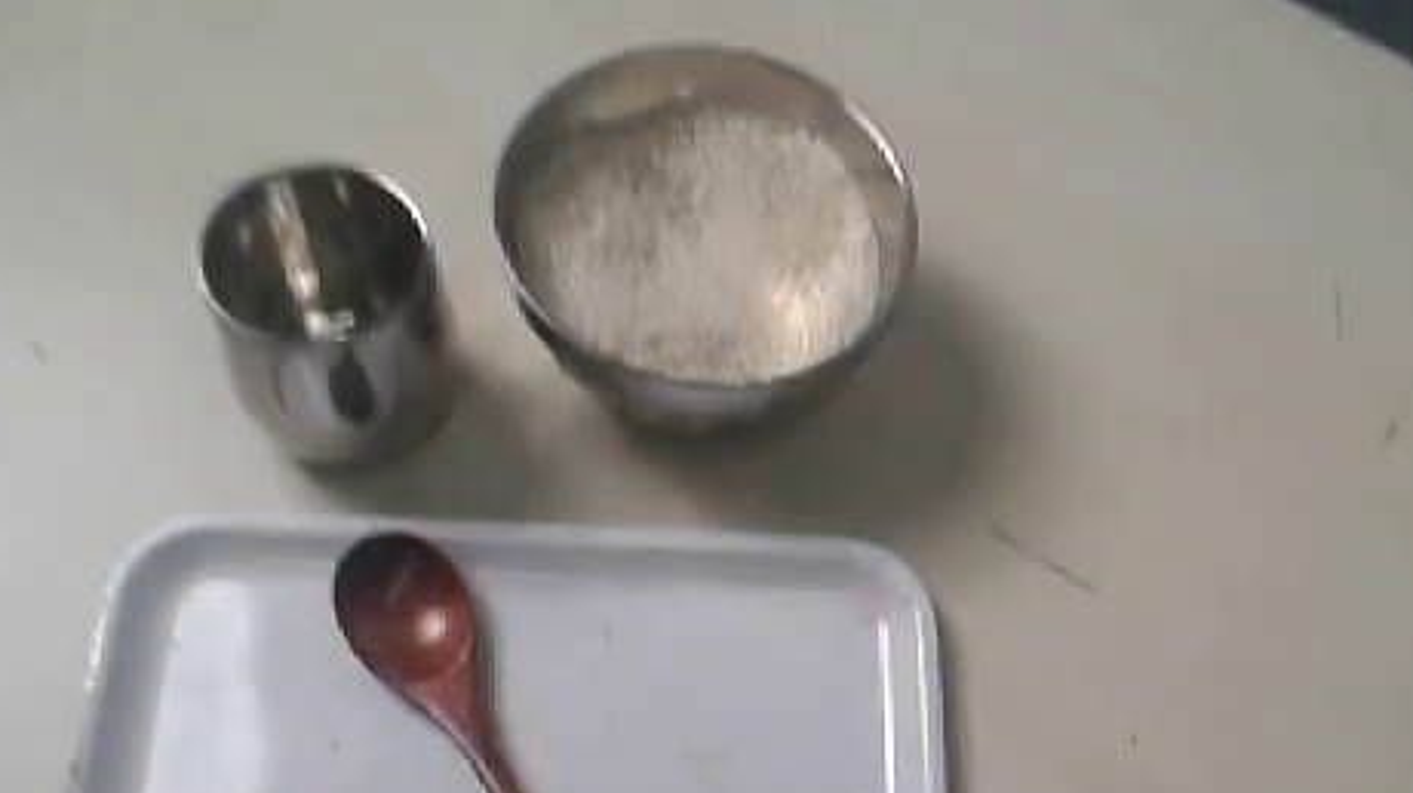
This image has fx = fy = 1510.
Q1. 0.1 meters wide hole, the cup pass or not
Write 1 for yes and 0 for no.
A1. 1

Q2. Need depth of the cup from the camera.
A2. 0.491 meters.

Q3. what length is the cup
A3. 0.094 meters.

